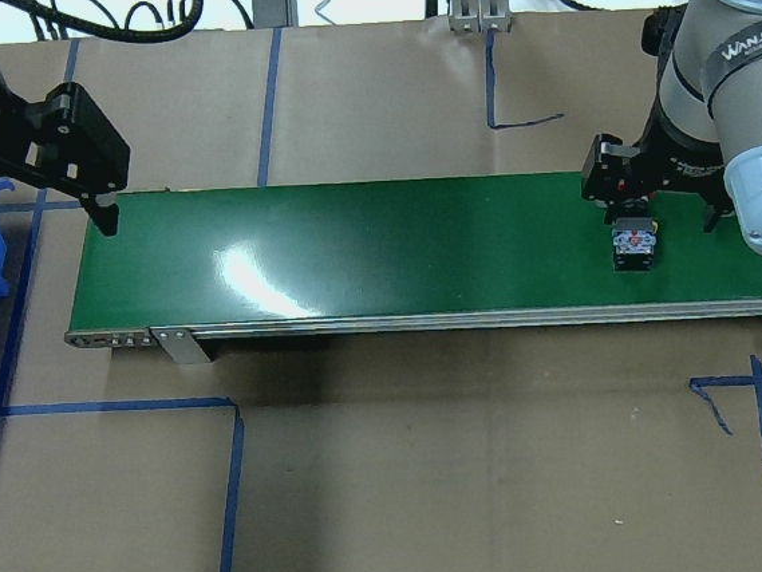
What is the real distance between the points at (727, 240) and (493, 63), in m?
0.363
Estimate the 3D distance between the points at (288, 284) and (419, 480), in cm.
21.8
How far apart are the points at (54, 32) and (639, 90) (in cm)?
70.6
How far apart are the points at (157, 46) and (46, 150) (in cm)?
64.8
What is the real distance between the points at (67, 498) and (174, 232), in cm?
27.0
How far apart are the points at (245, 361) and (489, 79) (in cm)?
41.9
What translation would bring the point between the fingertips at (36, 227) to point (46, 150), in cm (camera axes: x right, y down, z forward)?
3.2, -3.1, -5.8
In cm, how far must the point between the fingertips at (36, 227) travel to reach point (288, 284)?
30.7
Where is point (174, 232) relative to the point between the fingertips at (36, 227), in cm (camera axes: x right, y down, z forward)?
-2.1, -5.7, 32.8
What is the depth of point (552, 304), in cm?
84.4
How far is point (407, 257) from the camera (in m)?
0.870
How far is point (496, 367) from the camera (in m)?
0.897
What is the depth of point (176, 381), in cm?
90.8
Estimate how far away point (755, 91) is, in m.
0.517
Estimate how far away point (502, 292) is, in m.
0.848
